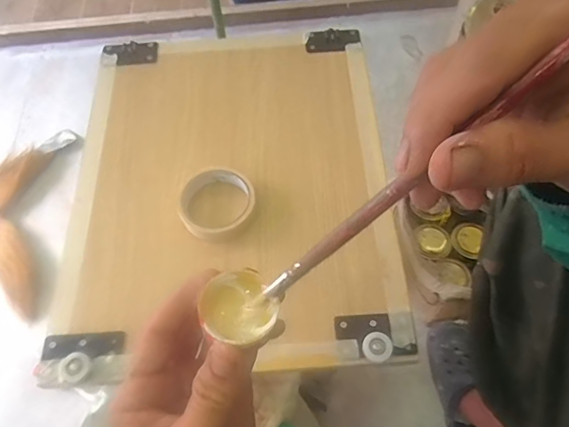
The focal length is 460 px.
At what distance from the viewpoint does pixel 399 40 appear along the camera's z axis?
4.055ft

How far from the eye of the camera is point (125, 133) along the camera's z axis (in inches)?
25.09

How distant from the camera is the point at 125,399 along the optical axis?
24.0 centimetres

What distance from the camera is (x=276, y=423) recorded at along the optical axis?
54.6 cm

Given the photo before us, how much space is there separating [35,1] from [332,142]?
1986 mm

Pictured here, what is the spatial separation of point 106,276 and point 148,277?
0.05 metres

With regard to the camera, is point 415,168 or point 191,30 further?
point 191,30

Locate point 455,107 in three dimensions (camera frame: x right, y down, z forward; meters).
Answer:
(0.056, -0.035, 0.149)

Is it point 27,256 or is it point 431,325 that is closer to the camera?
point 431,325

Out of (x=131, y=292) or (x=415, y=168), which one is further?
(x=131, y=292)

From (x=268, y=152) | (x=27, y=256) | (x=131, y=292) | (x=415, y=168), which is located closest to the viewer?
(x=415, y=168)

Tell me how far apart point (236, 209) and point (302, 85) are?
0.769ft

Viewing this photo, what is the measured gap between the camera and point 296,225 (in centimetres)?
56.6

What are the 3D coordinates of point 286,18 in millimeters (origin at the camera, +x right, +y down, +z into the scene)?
(5, -540, 1276)

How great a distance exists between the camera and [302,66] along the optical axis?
0.69m

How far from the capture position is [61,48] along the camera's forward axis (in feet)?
4.16

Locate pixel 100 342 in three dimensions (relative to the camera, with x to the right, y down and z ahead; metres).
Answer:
(-0.196, 0.138, 0.498)

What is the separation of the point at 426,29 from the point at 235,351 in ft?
4.19

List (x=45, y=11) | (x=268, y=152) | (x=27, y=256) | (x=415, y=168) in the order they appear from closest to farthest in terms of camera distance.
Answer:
1. (x=415, y=168)
2. (x=268, y=152)
3. (x=27, y=256)
4. (x=45, y=11)

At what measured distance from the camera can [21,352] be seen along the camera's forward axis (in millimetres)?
845

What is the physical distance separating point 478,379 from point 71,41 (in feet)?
4.16

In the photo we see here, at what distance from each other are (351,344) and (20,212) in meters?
0.82

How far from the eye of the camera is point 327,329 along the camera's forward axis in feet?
1.61
